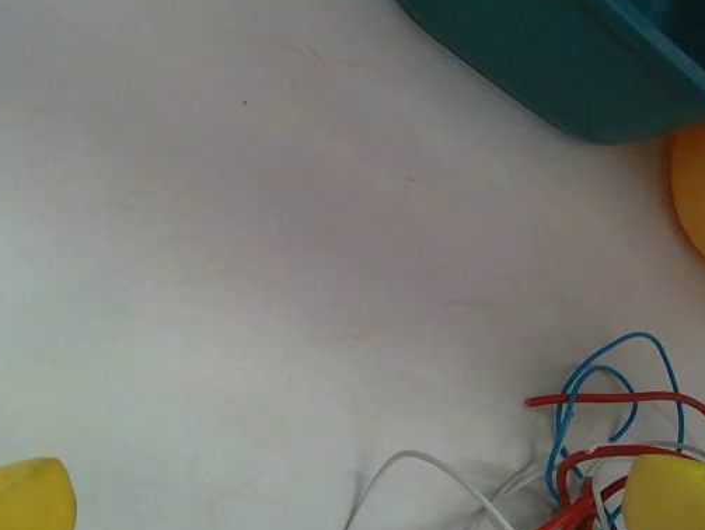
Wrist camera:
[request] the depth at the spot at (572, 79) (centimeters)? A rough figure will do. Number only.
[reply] 18
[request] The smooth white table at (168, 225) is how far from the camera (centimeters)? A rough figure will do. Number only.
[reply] 15
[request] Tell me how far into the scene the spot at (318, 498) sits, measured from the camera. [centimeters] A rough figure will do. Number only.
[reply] 16
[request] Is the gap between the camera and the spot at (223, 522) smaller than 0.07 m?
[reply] no
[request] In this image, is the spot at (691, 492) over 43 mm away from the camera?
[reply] yes
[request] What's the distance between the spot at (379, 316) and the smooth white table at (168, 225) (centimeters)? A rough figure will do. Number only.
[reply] 7
